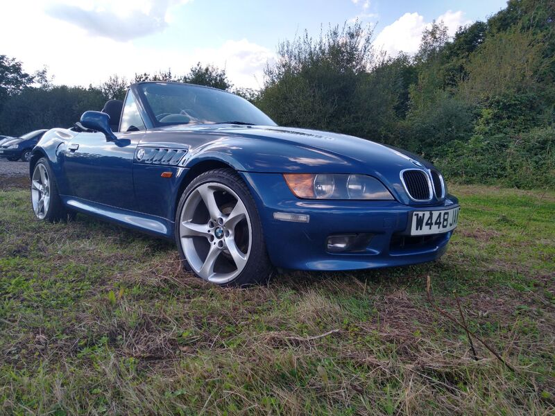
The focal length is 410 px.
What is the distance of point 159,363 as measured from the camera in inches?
61.0

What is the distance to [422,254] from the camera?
2330 millimetres

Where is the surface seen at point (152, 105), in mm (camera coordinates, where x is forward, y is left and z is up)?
(3379, 1023, 840)

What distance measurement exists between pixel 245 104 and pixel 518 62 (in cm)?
1427

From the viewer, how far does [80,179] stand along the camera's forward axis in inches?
146

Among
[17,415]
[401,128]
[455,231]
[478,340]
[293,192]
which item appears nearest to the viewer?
[17,415]

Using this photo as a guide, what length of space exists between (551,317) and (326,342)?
121cm

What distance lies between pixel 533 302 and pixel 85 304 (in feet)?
7.64

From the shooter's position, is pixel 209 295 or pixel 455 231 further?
pixel 455 231

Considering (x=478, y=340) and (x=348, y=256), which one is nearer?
(x=478, y=340)

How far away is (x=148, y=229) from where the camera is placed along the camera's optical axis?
2924 millimetres

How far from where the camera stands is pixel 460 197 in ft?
24.5

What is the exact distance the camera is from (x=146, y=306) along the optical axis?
79.7 inches

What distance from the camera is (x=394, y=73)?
14.1 meters

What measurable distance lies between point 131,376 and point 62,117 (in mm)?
30406

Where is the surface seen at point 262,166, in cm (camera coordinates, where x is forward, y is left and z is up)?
(224, 8, 23)

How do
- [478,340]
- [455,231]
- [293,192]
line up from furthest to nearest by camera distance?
[455,231] → [293,192] → [478,340]

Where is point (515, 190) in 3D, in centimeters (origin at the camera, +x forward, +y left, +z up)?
(903, -522, 39)

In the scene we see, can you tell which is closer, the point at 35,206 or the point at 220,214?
the point at 220,214

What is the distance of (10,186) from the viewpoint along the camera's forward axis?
23.2 ft

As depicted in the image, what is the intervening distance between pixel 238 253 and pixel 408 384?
3.98ft

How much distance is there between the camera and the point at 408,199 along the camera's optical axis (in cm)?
224

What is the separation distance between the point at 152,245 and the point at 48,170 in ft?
5.88
